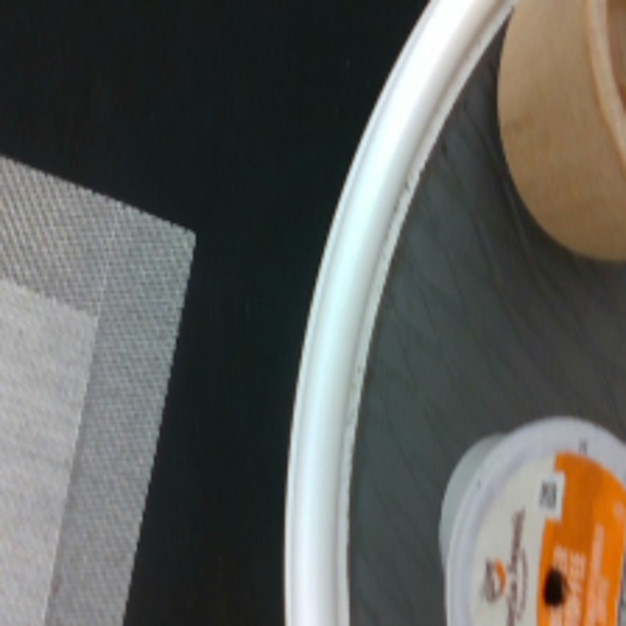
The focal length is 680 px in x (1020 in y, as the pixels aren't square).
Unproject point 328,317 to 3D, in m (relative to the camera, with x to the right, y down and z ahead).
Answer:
(0.001, 0.001, 0.193)

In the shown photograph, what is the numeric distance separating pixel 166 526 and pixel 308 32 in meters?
0.196

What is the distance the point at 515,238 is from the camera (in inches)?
7.83

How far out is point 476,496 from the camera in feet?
0.538

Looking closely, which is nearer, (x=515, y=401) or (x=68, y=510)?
(x=515, y=401)

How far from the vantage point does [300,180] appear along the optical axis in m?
0.378

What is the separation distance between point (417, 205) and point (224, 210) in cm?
19.8

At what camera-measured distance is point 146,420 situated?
37.5 centimetres

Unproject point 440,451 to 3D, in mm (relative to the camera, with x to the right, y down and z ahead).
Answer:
(34, 26, 199)

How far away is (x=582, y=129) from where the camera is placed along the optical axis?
0.141 m

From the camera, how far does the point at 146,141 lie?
1.244 ft

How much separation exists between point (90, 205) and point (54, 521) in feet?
0.379

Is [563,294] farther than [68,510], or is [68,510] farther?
[68,510]

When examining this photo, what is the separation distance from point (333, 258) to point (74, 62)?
24.7 cm

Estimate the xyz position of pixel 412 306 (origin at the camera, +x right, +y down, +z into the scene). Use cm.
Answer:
(2.6, -0.2, 19.8)

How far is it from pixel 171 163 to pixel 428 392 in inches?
8.84

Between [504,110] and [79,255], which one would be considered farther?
[79,255]

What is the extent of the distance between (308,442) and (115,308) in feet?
0.699

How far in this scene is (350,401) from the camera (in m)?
0.196

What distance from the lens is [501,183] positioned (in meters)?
0.198

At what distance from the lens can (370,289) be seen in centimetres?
19.4
